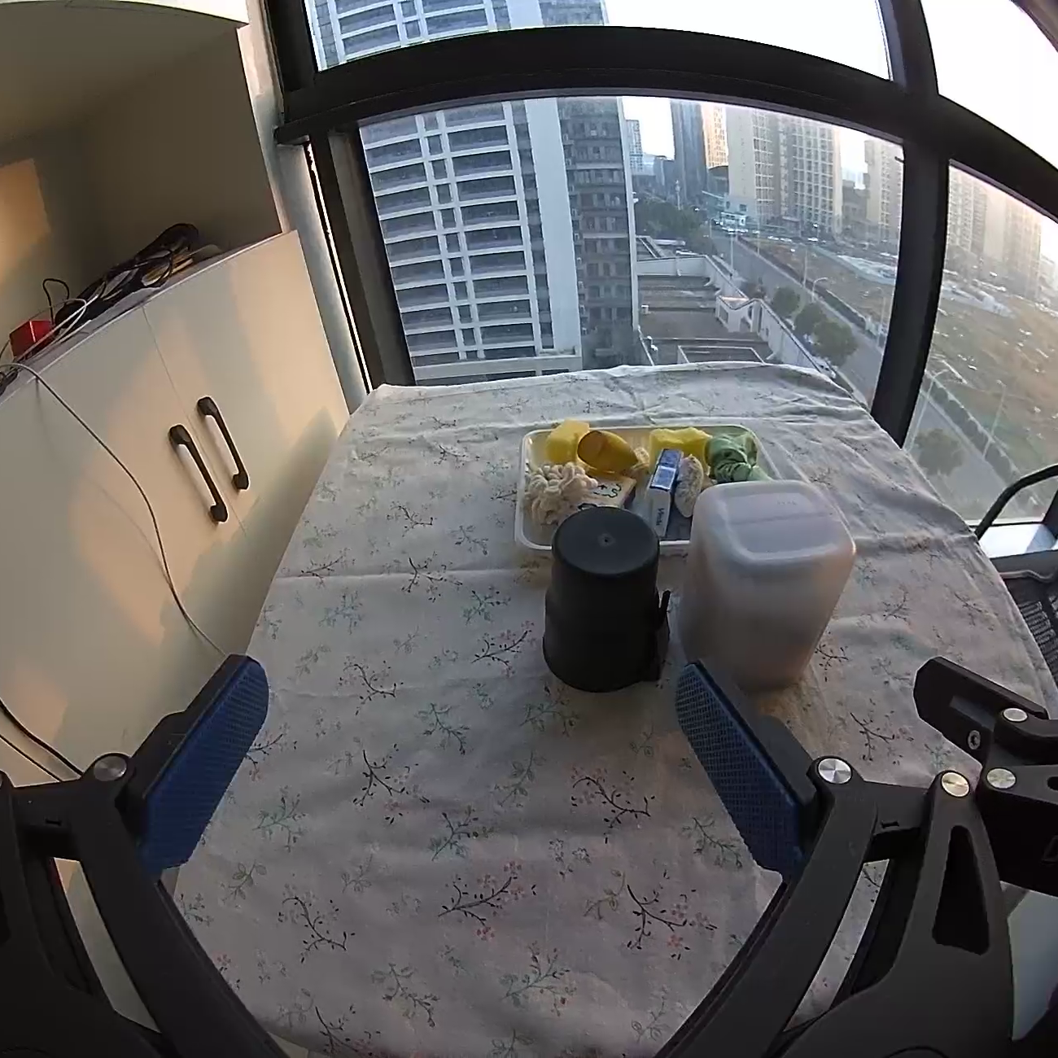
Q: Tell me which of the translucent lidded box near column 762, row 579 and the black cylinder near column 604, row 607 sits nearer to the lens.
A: translucent lidded box
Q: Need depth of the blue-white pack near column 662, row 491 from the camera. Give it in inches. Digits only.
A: 16.6
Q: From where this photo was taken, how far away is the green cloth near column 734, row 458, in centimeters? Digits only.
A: 44.7
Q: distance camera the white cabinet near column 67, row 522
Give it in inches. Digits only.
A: 12.9
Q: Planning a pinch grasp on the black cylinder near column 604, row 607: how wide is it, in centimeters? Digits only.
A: 7.7
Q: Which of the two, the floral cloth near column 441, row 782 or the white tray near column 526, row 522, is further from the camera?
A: white tray
